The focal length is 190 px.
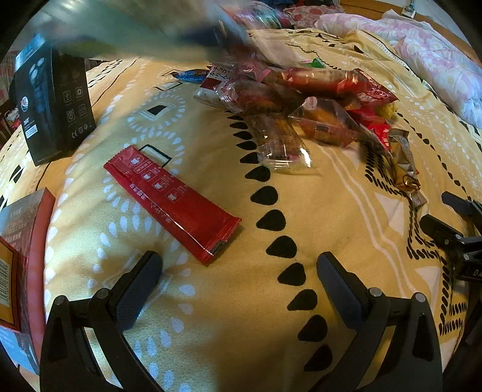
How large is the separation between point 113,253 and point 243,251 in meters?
0.081

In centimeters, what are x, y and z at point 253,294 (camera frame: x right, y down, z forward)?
(0.7, 4.6, 8.4)

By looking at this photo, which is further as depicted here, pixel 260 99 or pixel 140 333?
pixel 260 99

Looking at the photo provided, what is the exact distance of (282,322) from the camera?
74 millimetres

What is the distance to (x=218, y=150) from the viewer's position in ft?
0.486

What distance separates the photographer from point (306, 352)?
0.209ft

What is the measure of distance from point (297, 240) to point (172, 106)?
20.3cm

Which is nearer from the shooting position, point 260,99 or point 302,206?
point 302,206

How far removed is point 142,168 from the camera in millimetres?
130

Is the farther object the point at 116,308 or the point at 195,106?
the point at 195,106

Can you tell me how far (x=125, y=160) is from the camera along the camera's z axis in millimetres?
135

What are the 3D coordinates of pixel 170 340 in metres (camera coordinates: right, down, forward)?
(-0.034, 0.069, 0.067)

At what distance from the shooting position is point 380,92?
176 millimetres

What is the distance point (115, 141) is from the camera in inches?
6.04

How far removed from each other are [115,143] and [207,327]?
0.181 m

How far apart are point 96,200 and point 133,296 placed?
0.294ft

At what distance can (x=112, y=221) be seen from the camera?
0.104 meters
